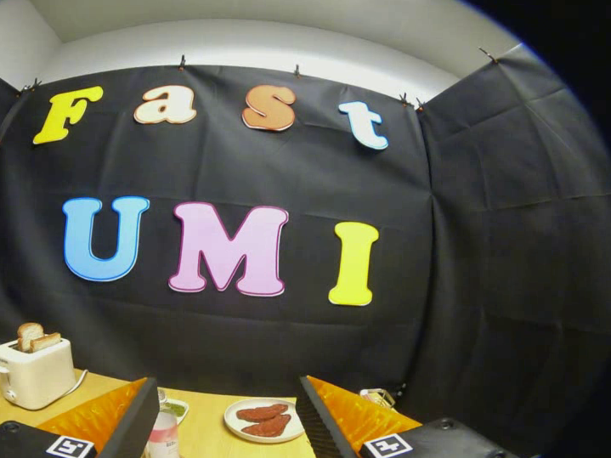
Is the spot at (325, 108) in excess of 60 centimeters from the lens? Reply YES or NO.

YES

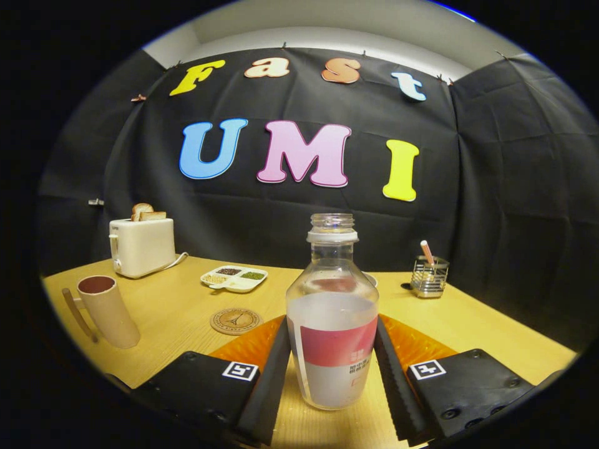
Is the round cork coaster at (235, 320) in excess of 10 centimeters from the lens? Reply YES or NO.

YES

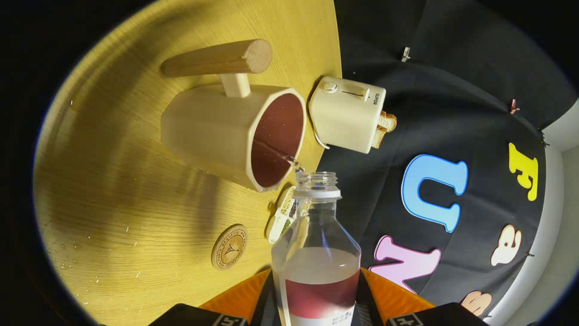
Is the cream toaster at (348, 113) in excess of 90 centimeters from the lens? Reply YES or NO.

NO

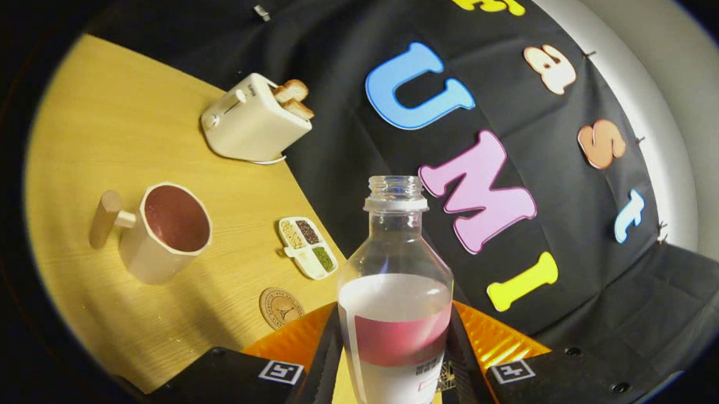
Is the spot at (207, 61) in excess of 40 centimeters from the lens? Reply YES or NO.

YES

